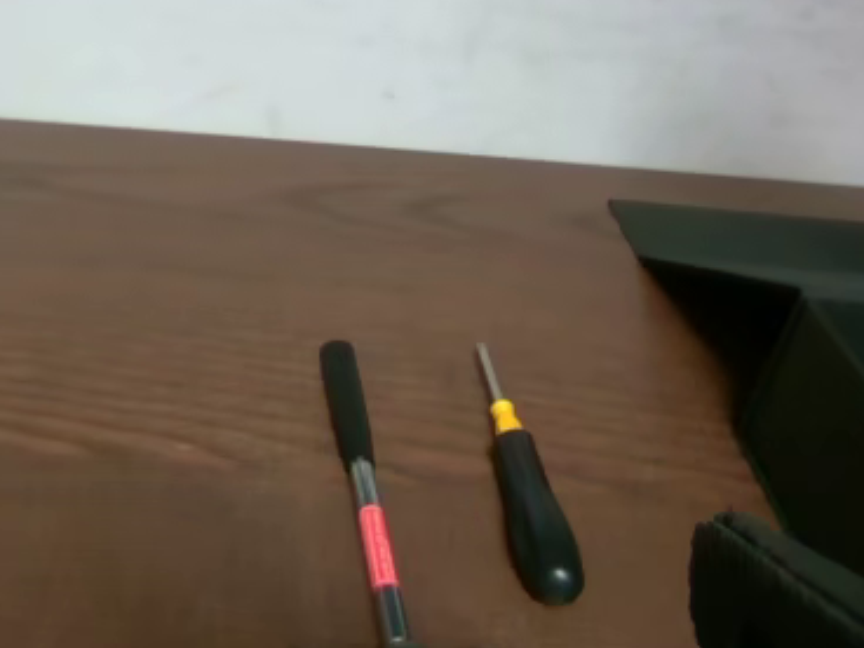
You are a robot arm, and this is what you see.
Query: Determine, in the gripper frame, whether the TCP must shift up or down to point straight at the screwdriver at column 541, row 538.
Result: down
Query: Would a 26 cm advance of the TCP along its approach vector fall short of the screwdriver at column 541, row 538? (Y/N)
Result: N
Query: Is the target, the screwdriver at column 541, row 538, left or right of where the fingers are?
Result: right
